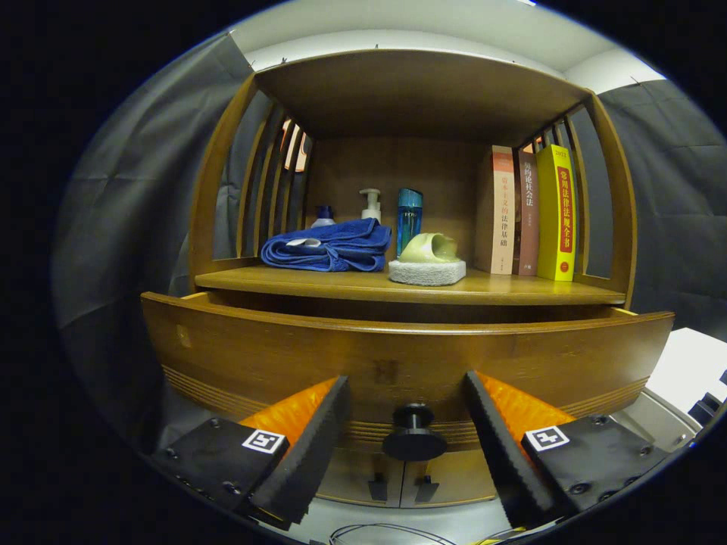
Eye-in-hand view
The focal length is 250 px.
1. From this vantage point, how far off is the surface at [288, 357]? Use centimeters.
15.4 centimeters
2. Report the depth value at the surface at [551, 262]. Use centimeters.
32.9 centimeters
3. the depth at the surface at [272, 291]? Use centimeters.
25.4 centimeters
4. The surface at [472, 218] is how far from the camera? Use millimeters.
562 millimeters
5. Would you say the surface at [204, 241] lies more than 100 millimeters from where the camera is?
yes
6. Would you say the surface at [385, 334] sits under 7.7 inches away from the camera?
yes
